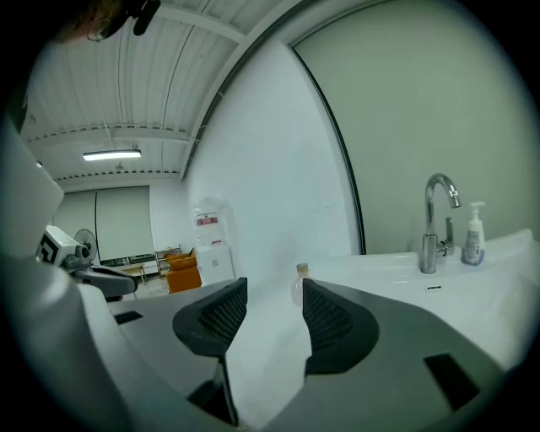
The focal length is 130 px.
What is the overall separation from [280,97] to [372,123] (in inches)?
21.53

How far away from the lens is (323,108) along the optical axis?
1.801 ft

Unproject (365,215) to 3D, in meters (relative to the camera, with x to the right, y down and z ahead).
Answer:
(0.434, 0.002, 0.507)

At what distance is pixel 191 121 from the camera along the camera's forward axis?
1697 mm

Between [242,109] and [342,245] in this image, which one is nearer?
[342,245]

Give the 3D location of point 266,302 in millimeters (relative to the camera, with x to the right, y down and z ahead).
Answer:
(-14, 246, 317)

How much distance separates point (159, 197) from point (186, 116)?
255.5 centimetres

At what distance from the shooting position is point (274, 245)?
2.376 ft

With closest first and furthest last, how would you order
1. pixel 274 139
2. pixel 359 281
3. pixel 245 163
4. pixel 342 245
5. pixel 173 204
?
pixel 359 281
pixel 342 245
pixel 274 139
pixel 245 163
pixel 173 204

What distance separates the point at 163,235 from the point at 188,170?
1963 mm

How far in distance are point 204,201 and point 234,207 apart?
0.35m

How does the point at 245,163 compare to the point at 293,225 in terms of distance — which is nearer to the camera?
the point at 293,225

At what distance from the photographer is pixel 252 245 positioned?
889mm

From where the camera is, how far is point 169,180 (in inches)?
125.15

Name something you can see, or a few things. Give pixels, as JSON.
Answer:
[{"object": "bottle", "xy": [299, 281]}]

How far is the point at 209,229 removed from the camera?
1.14 m

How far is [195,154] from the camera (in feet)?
7.59

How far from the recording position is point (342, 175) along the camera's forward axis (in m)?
0.47
